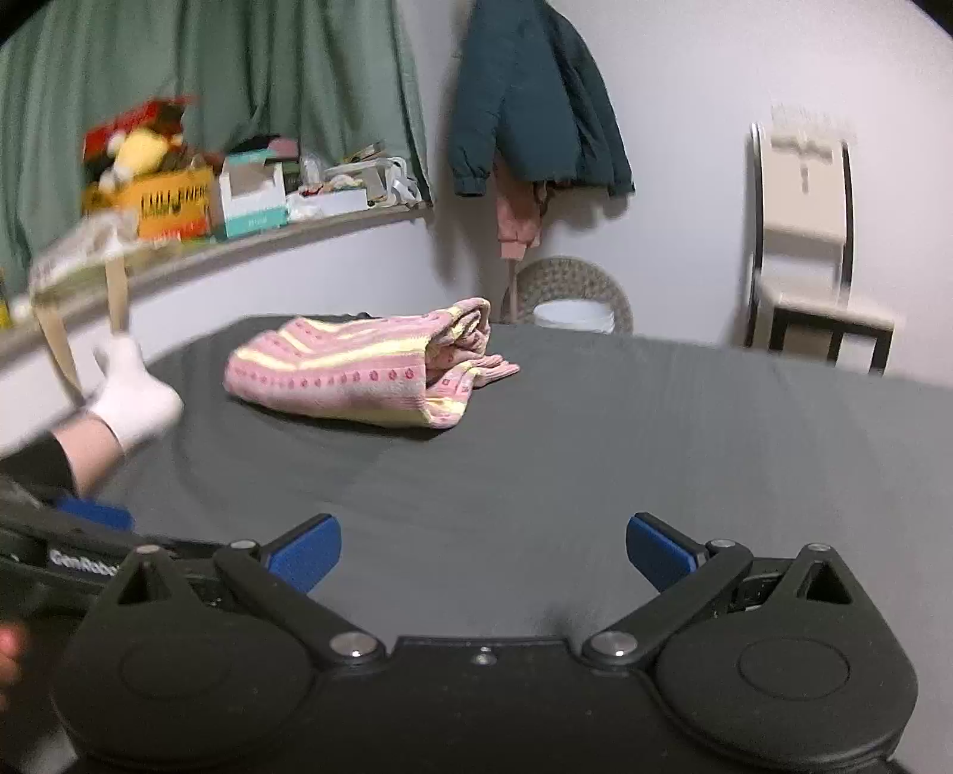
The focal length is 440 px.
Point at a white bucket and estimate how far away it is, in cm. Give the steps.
Position in the image: (567, 312)
Edge pixels: (534, 310), (613, 318)
Apparent size = sqrt((613 - 534)^2 + (318 - 310)^2) = 79 px
True size ≈ 23.7 cm
Depth = focal length * true size / apparent size = 440 * 23.7 / 79 = 132.0 cm
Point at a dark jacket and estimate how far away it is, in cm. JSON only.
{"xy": [530, 90], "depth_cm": 95.6}
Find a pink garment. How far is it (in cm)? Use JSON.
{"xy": [392, 372], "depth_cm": 33.1}
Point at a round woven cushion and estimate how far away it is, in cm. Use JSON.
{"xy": [547, 278], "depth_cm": 158.2}
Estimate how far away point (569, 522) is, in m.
0.24
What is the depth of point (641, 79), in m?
1.11
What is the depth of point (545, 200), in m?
1.29
